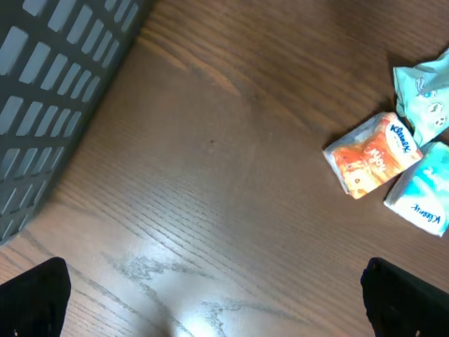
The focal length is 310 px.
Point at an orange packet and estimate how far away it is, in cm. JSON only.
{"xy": [373, 153], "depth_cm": 27.1}
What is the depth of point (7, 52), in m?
0.157
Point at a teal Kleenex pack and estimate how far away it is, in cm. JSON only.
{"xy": [433, 187], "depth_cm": 27.2}
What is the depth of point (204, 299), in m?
0.320
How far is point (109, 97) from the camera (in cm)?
31.9
